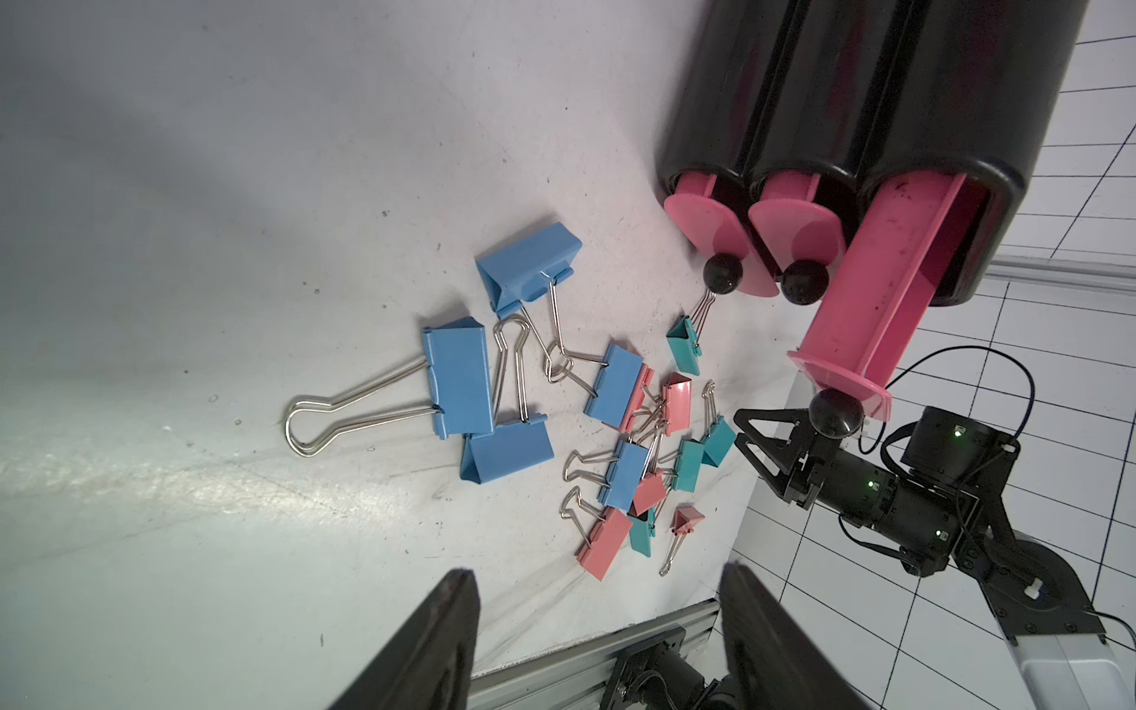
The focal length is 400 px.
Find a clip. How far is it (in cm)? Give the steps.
Pixel: (522, 267)
Edge pixels: (520, 241), (544, 291)
Size in the image = sqrt((544 - 520)^2 + (291 - 241)^2) = 55 px
Actual size: about 2.7 cm
Distance from the camera = focal length * actual size / size in the image = 400 * 2.7 / 55 = 19.6 cm
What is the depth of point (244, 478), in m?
0.140
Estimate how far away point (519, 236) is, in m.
0.202
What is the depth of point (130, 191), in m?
0.104
